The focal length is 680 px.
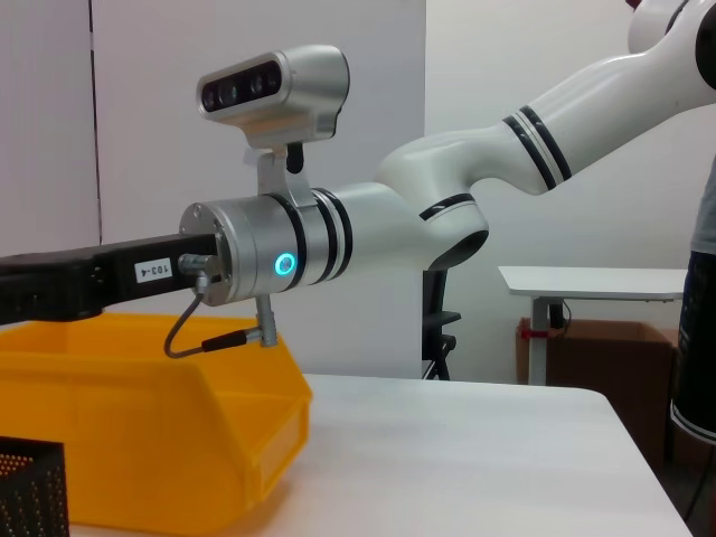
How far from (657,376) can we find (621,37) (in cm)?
122.0

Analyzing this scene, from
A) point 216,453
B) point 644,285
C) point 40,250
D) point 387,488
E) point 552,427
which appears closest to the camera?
point 216,453

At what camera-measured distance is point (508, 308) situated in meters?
2.69

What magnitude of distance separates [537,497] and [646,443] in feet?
6.80

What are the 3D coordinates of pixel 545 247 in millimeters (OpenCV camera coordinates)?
(748, -91, 2627)

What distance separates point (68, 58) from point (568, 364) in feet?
6.45

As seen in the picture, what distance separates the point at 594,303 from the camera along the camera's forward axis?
8.619ft

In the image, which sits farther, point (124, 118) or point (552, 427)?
point (124, 118)

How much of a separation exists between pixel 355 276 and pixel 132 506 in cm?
42.4

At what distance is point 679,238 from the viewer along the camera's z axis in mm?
2558

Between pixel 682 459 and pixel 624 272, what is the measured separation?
66.2cm

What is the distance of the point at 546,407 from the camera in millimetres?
683

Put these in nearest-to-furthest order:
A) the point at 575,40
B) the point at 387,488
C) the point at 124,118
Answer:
1. the point at 387,488
2. the point at 124,118
3. the point at 575,40

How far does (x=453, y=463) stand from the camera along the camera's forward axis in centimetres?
55.0

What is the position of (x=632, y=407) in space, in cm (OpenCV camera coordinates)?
(95.1, 46.0, 231.9)

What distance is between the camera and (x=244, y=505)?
41.5 cm

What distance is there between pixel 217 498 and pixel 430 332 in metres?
1.26

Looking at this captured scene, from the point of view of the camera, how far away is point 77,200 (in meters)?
0.78

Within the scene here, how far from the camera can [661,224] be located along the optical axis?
2.56 meters

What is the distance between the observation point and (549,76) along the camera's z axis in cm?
254.4

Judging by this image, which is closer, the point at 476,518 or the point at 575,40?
the point at 476,518

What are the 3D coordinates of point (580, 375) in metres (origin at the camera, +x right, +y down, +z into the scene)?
(0.779, 0.353, 2.329)

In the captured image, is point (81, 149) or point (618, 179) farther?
point (618, 179)
